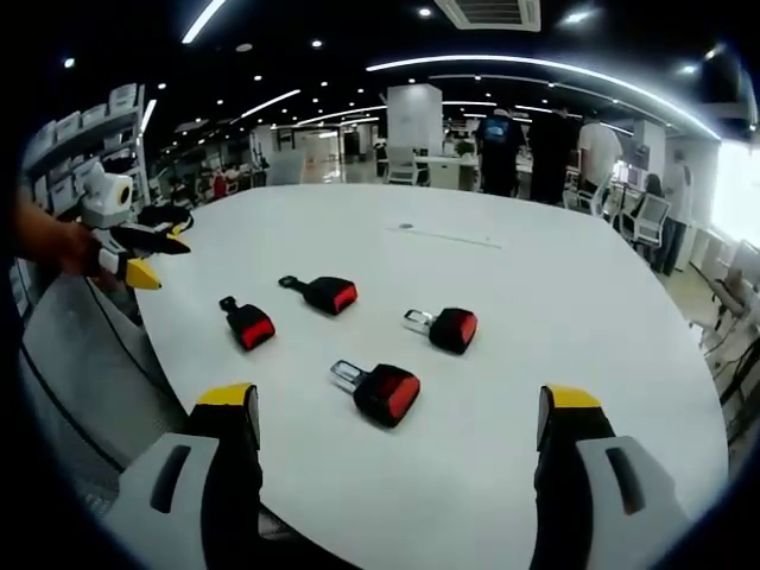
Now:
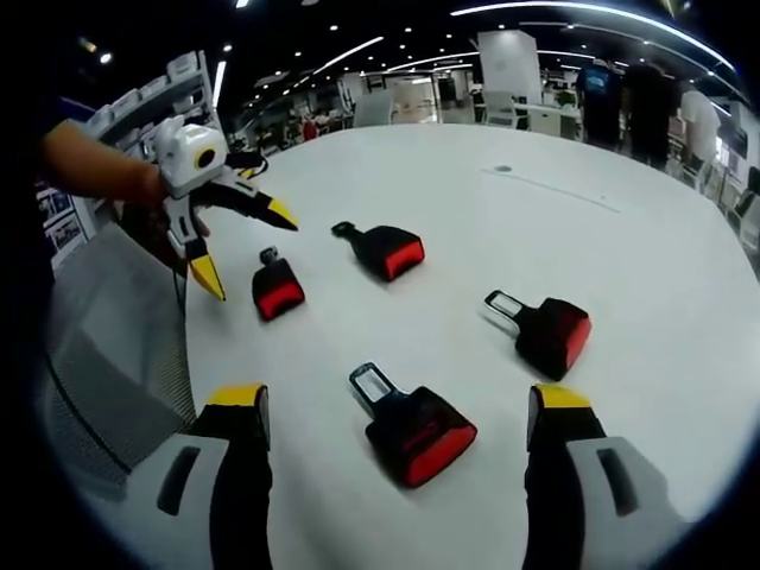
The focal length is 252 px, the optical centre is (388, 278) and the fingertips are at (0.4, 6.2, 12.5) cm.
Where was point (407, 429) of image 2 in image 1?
[378, 385]
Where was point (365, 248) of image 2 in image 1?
[313, 293]
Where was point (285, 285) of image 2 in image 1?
[260, 321]
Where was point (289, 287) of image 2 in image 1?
[263, 323]
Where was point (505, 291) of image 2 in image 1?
[416, 309]
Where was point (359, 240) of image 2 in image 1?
[305, 288]
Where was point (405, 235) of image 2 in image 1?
[342, 281]
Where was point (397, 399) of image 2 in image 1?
[365, 376]
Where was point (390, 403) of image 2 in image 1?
[363, 377]
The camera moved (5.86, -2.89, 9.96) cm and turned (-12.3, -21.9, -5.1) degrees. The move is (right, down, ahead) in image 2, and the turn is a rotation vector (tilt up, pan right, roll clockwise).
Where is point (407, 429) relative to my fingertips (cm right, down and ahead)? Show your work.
Same point in image 1: (378, 385)
Lens distortion: too large to triangulate
Depth ≈ 12.0 cm
Right of the camera ≈ 1.0 cm
Down from the camera ≈ 8.3 cm
From the fingertips = (right, down, depth) - fingertips = (1.0, 8.3, 12.0) - (0.4, 6.2, 12.5) = (0.6, 2.1, -0.5) cm
Would the fingertips close on that exact spot? no
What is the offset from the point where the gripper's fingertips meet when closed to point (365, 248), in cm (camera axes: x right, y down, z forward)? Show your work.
Same point in image 1: (313, 293)
Lens distortion: small
Corrected for the turn = (313, 293) rotated by (12.3, 21.9, 5.1) degrees = (413, 236)
Shift in x = 413 - 365 = 48 px
Pixels from centre = 413 - 388 = 25 px
Depth = (focal length · move right - pixels from centre · move ahead) / shift = (252 · 5.86 - 25 · 9.96) / 48 = (1476.72 - 249) / 48 = 1227.72 / 48 = 25.6 cm
Right of the camera = (x - centre x) · depth / focal length = (365 - 388) · 25.6 / 252 = -2.3 cm
Down from the camera = (y - centre y) · depth / focal length = (248 - 278) · 25.6 / 252 = -3.0 cm
From the fingertips = (right, down, depth) - fingertips = (-2.3, -3.0, 25.6) - (0.4, 6.2, 12.5) = (-2.7, -9.2, 13.1) cm
Would the fingertips close on that exact spot? no
